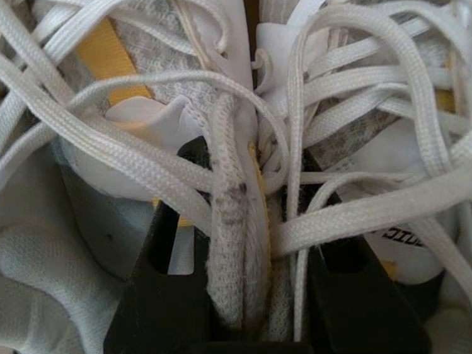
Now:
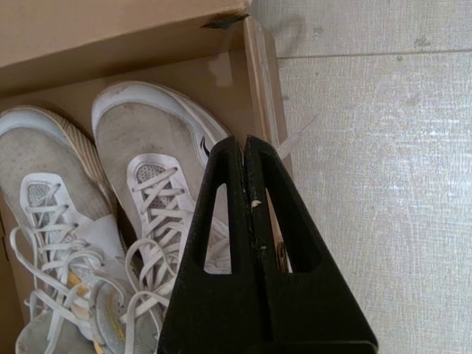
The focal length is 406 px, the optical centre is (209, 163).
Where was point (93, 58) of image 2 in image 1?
out of view
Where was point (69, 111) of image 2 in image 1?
out of view
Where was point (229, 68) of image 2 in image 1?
out of view
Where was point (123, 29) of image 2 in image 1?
out of view
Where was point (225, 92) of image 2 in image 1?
out of view
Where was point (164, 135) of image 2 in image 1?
out of view
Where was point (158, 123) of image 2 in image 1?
out of view
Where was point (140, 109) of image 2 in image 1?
out of view
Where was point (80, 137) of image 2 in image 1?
out of view
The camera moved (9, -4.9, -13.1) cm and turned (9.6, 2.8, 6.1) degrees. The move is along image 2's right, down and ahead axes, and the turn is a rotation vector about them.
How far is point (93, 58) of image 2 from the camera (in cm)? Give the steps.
Match in image 1: out of view, so can't triangulate
Depth ≈ 26.0 cm
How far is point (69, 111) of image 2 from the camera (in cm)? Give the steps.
Match in image 1: out of view, so can't triangulate
Depth ≈ 33.7 cm
